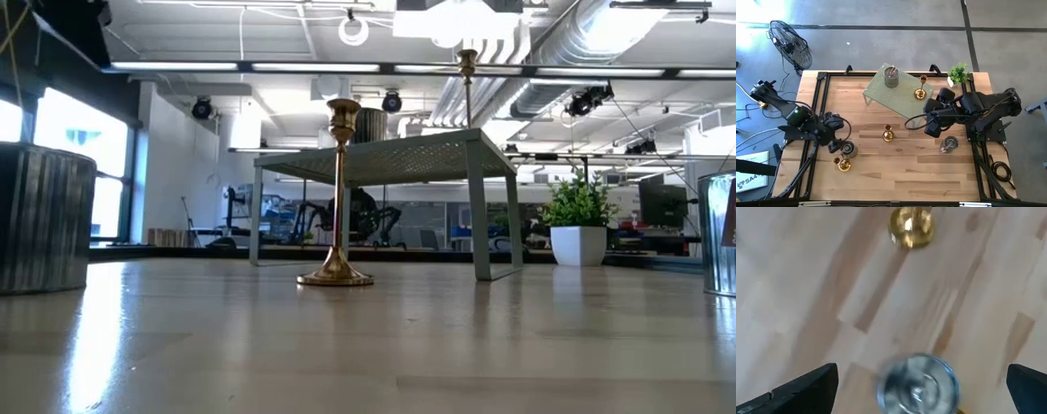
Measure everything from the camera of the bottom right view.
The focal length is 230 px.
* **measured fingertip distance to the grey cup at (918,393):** 4.5 inches.
